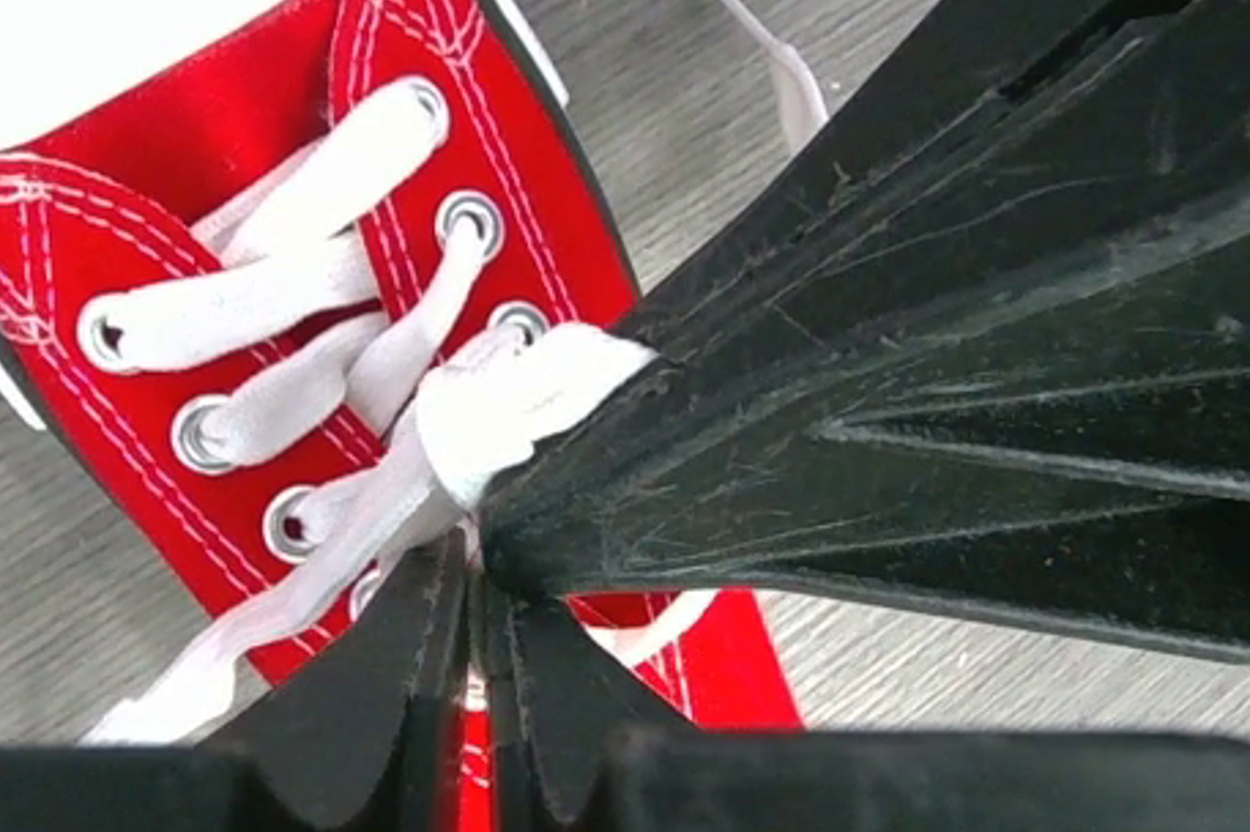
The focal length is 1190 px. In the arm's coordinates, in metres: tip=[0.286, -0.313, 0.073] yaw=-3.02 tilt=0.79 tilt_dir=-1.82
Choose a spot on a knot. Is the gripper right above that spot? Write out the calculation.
Knot: pixel (537, 392)
Spot straight below the gripper: (356, 477)
Error right in the image ≈ -0.005 m (measured parallel to the ground, though from here the point appears right of the landing spot)
Error up in the image ≈ 0.026 m
Image right, in the arm's axes = (cos(yaw), sin(yaw)) = (cos(-3.02), sin(-3.02)) = (-0.993, -0.121)
Image up, in the arm's axes = (-sin(yaw), cos(yaw)) = (0.121, -0.993)
Move = error right × image right + error up × image up = -0.005 × (-0.993, -0.121) + 0.026 × (0.121, -0.993) = (0.008, -0.025) m
New position = tip + move = (0.286, -0.313) + (0.008, -0.025) = (0.294, -0.338) m
Length of the move = √(0.008² + (-0.025)²) = 0.026 m
Lined up (within 0.02 m)? 0.026 ≥ 0.02, so no
